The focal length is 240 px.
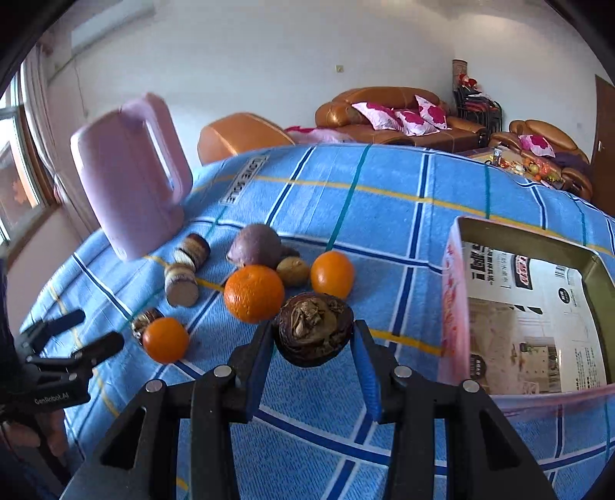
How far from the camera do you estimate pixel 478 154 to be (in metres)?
1.246

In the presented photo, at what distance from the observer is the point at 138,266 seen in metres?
0.263

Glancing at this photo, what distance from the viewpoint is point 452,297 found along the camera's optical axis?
0.135 metres

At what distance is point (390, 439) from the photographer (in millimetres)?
99

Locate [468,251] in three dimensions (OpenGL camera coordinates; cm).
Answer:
(14.5, 1.2, -18.1)

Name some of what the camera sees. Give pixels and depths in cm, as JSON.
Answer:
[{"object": "dark brown wrinkled fruit", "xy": [314, 333], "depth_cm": 10.5}, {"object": "purple round fruit", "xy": [256, 246], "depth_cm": 18.8}, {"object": "open pink box", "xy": [454, 308], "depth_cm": 12.6}, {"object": "small brown fruit", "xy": [293, 271], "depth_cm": 19.1}]

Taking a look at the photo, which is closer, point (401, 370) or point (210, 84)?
point (401, 370)

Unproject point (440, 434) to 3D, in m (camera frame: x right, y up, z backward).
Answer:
(0.077, -0.100, -0.096)

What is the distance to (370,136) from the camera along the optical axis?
161.1cm

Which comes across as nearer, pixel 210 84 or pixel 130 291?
pixel 130 291

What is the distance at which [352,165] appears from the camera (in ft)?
0.871

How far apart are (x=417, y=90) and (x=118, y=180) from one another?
10.736 feet

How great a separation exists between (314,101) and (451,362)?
101.32 inches

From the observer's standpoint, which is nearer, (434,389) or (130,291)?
(434,389)

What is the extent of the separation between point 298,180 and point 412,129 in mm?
2156

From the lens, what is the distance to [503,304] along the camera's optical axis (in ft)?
0.478

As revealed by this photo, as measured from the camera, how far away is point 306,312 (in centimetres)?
10.8

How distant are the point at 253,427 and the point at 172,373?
0.269ft
